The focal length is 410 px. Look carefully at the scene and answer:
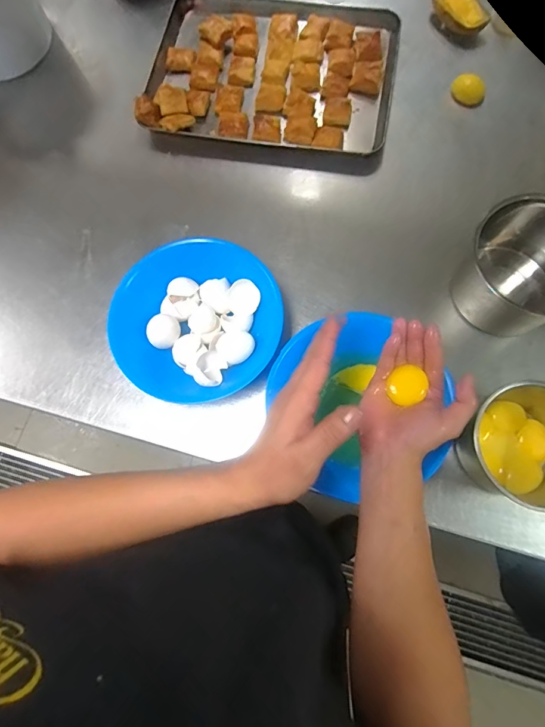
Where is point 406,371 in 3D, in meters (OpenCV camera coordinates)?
(0.139, 0.007, 0.417)

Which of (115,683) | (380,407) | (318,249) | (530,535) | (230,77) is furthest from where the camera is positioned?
(230,77)

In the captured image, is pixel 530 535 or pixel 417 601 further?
pixel 530 535

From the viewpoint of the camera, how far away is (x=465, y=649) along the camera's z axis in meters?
1.292

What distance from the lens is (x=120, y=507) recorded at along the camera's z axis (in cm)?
33.1

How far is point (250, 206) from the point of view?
2.073 feet

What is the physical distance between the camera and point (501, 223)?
48.7cm

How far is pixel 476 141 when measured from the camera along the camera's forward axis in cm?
62.7

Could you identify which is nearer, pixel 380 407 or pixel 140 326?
pixel 380 407

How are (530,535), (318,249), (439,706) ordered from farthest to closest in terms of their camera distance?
1. (318,249)
2. (530,535)
3. (439,706)

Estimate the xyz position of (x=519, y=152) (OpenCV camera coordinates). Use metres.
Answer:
(0.388, -0.333, 0.619)

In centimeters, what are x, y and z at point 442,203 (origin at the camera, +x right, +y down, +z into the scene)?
(26.3, -24.9, 61.4)

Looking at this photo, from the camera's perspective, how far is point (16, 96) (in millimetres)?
702

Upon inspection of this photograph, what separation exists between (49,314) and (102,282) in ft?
0.293

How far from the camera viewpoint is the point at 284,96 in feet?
2.157

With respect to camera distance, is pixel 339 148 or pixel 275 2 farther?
pixel 275 2

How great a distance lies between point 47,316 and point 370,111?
60.5cm

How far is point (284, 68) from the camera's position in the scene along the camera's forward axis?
0.670m

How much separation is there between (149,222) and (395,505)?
534 millimetres

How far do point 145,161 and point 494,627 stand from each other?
5.068 ft

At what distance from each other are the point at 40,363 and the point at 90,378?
8.0cm

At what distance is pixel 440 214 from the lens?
61.1cm

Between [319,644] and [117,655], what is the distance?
0.506 ft
